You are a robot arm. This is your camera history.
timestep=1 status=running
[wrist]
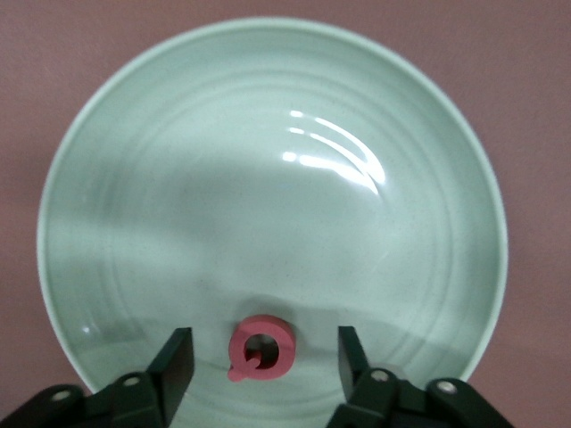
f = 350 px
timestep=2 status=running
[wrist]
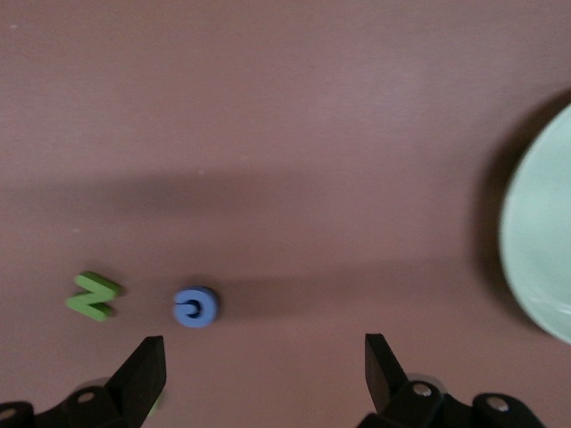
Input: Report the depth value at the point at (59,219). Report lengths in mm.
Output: approximately 253 mm
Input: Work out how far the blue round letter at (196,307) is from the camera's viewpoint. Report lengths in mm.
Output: approximately 260 mm
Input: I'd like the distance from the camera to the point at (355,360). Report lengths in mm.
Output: approximately 275 mm
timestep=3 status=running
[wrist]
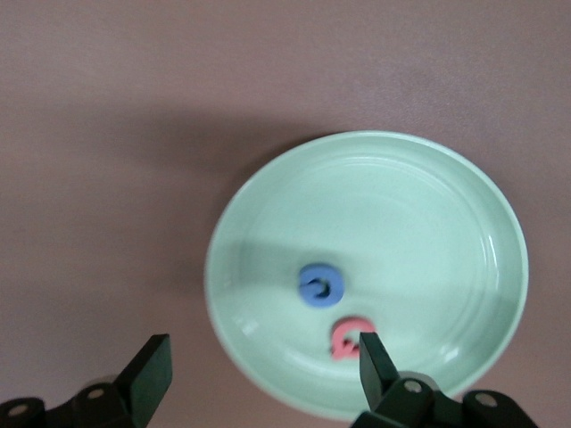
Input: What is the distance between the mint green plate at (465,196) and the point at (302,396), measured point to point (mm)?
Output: approximately 175 mm
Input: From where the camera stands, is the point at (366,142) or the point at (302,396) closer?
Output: the point at (366,142)
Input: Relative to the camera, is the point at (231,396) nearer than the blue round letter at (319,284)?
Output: no
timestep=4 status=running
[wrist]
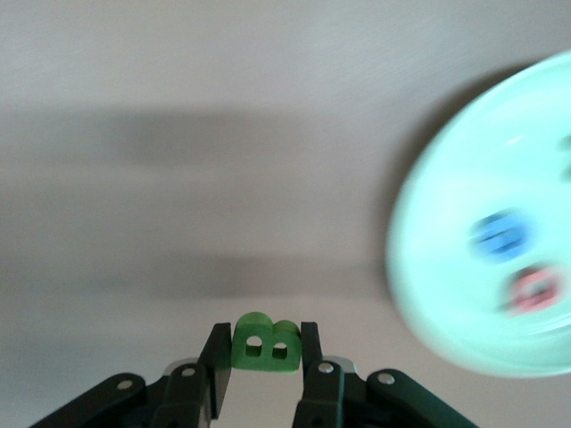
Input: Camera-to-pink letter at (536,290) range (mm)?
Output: approximately 230 mm
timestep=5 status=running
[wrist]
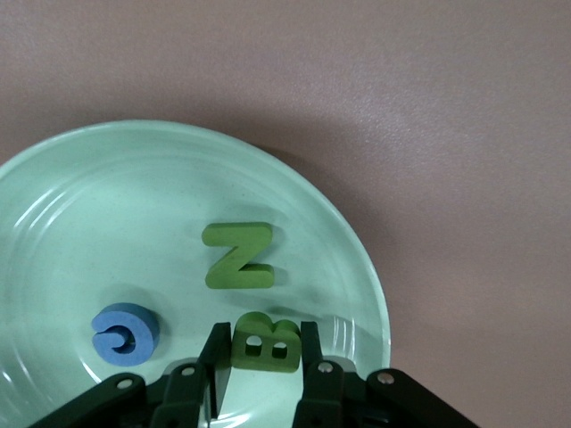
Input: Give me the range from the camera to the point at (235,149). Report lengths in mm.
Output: approximately 129 mm
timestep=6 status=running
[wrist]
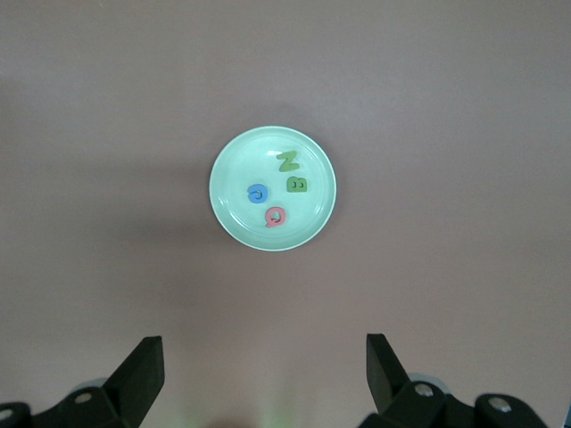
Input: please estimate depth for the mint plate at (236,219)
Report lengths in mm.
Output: approximately 565 mm
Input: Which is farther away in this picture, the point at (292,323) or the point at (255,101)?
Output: the point at (292,323)
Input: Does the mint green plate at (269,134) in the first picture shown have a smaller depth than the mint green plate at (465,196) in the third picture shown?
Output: yes
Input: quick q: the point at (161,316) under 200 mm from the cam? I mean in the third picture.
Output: no
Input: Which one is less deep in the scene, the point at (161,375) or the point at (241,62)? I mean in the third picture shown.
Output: the point at (161,375)
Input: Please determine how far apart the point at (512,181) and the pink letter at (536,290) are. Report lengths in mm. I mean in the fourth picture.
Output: approximately 80 mm
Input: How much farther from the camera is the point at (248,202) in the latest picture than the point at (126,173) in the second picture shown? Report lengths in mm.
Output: 316 mm
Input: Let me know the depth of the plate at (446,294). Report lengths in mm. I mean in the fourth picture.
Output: approximately 231 mm
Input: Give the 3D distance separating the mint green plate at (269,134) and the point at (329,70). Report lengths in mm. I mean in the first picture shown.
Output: approximately 38 mm
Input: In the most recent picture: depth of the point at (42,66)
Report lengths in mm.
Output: approximately 512 mm
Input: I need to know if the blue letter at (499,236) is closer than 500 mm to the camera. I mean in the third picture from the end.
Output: yes
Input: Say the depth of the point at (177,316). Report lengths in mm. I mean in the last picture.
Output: approximately 612 mm
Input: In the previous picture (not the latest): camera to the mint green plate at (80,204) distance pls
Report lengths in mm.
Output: approximately 155 mm
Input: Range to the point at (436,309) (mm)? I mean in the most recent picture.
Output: approximately 616 mm
